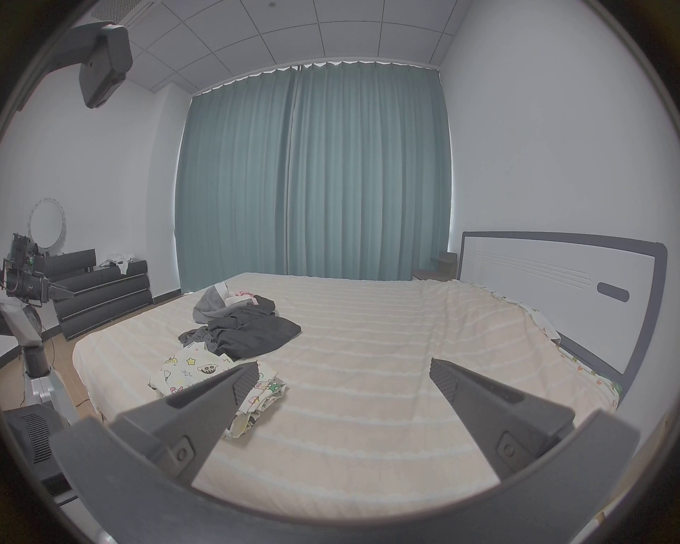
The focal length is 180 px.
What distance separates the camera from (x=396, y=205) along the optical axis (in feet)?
5.62

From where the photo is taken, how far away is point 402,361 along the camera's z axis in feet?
1.63

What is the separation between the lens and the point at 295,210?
5.864 ft

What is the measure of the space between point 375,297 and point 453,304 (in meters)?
0.44

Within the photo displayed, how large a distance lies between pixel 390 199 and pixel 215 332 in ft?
5.76

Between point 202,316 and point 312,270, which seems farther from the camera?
point 312,270

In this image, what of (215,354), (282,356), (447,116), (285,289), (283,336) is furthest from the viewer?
(447,116)

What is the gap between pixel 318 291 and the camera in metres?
1.19

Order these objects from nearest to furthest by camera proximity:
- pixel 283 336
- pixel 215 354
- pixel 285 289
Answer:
pixel 215 354 → pixel 283 336 → pixel 285 289

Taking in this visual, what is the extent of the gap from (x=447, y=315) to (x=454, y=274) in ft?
3.14

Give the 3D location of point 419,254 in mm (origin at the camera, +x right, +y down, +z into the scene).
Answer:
(823, -187, 1806)

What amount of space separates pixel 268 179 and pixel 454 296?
1.95m

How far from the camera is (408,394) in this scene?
373 mm

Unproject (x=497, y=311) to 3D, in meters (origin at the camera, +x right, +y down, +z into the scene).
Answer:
(0.643, 0.161, 0.598)

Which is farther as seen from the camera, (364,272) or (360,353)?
(364,272)

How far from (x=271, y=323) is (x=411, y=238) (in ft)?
5.26

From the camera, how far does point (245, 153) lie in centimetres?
169.4

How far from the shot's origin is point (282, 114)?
5.152 feet

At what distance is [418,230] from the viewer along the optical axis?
1.75 m

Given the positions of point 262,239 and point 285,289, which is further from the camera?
point 262,239

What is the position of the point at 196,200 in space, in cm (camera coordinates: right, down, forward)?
(-177.7, -89.0, 182.6)

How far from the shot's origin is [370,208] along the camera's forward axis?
173.7 cm

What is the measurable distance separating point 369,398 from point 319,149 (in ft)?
6.63
